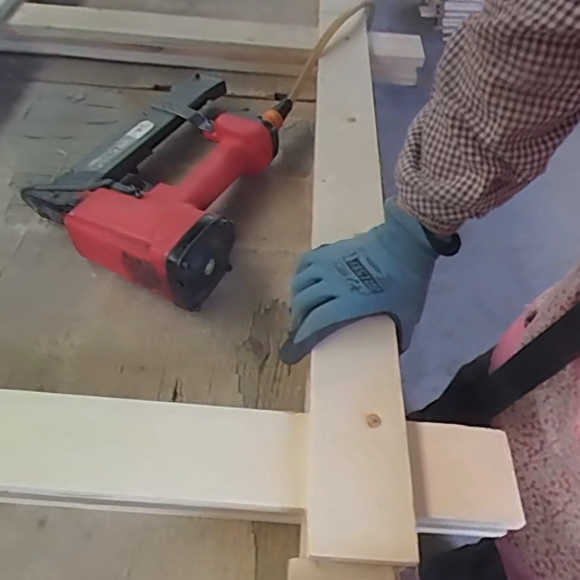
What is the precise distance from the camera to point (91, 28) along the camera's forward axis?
2.315ft

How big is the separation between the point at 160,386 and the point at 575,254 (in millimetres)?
1109

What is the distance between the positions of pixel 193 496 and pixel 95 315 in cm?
21.6

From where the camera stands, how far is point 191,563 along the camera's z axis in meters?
0.355

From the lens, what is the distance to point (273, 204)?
22.82 inches

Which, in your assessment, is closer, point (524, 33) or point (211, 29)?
point (524, 33)

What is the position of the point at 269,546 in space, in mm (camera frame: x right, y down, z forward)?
(-15, 189, 366)

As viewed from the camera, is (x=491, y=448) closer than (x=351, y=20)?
Yes

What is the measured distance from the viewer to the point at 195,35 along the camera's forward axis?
70.2 cm

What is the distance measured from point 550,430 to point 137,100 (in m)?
0.637

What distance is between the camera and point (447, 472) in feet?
1.225

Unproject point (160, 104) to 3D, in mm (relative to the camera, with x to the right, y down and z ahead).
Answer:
(-159, -227, 610)

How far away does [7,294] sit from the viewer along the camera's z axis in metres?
0.479

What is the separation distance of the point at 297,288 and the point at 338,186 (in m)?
0.158

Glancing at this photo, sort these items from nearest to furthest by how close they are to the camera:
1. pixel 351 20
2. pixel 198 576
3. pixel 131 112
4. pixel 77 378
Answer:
1. pixel 198 576
2. pixel 77 378
3. pixel 131 112
4. pixel 351 20

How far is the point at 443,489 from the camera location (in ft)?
1.206

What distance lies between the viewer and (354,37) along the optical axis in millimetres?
733

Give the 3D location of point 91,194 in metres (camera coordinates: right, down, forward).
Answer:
(-0.199, -0.095, 0.497)

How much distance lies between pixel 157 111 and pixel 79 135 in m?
0.117

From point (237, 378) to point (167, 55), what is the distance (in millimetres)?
522

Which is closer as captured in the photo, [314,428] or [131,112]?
[314,428]

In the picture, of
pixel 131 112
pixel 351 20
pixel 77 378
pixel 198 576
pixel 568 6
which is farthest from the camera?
pixel 351 20

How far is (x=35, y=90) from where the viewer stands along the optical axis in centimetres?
68.4
